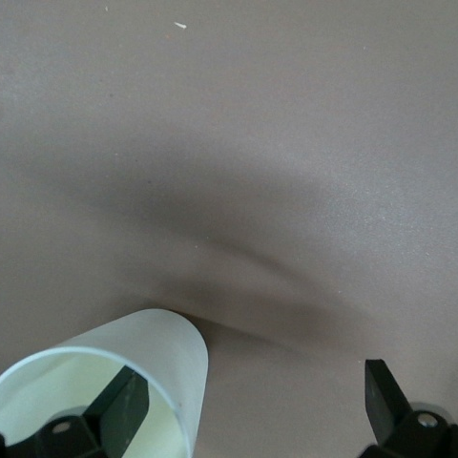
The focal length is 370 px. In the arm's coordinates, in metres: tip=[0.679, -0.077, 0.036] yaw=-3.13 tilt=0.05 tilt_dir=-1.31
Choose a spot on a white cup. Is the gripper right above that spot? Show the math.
White cup: pixel (58, 381)
Spot straight below the gripper: (260, 334)
Offset right in the image ≈ -0.086 m
Offset up in the image ≈ -0.005 m
Image right, in the arm's axes = (cos(yaw), sin(yaw)) = (cos(-3.13), sin(-3.13)) = (-1.000, -0.012)
Image up, in the arm's axes = (-sin(yaw), cos(yaw)) = (0.012, -1.000)
Move = offset right · image right + offset up · image up = -0.086 · (-1.000, -0.012) + (-0.005) · (0.012, -1.000) = (0.086, 0.006) m
New position = tip + move = (0.679, -0.077) + (0.086, 0.006) = (0.765, -0.071) m
Length of the move = √(0.086² + 0.006²) = 0.086 m
Lined up (within 0.02 m)? 0.086 ≥ 0.02, so no
